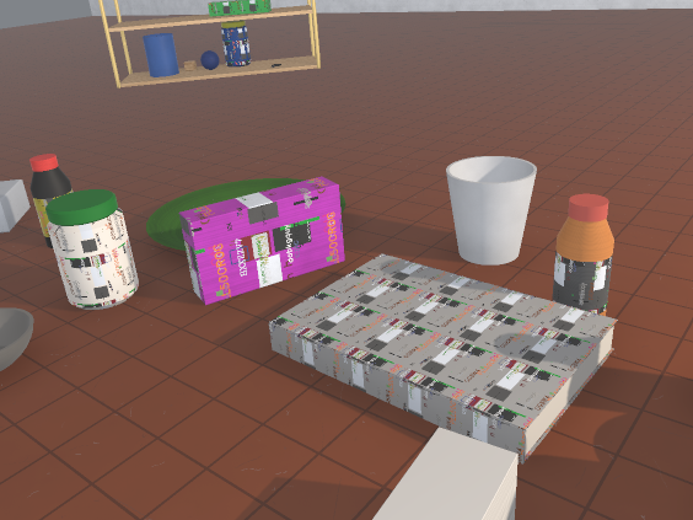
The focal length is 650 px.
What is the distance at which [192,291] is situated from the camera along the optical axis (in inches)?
26.54

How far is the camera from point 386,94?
150.4cm

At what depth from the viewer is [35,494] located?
42.7cm

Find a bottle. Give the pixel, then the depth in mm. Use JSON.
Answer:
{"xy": [584, 256], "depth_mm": 528}

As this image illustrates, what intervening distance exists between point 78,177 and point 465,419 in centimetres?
86.5

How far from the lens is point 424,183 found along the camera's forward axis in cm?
92.6

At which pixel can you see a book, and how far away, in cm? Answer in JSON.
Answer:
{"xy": [450, 348], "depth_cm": 49.8}

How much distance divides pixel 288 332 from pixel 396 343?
9.3cm

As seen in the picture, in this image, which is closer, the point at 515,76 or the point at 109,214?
the point at 109,214

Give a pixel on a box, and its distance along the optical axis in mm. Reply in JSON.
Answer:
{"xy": [263, 237], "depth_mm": 652}

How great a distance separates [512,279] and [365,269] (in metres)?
0.149

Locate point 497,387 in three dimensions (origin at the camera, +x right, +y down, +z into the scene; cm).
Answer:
(10.4, 8.9, 45.1)

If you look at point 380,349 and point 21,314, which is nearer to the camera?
point 380,349

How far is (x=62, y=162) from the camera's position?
1.170 meters

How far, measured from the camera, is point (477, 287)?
583 millimetres

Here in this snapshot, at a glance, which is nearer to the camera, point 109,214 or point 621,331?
point 621,331

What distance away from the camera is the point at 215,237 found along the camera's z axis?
62.5 cm

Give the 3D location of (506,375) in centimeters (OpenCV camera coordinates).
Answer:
(11.4, 8.2, 46.3)

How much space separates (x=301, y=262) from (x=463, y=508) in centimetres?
39.6

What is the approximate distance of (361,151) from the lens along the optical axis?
3.587 feet
